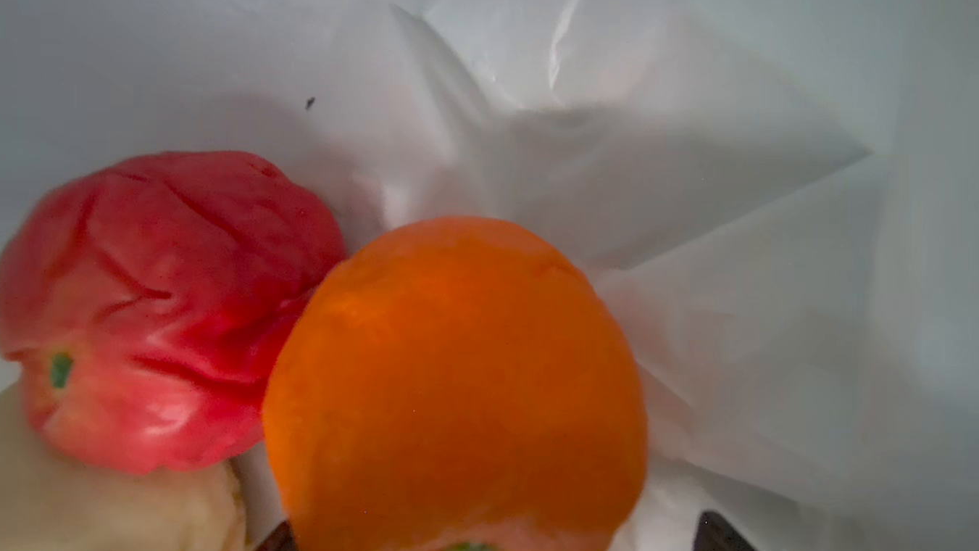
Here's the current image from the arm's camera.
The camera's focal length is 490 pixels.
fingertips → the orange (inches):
1.3
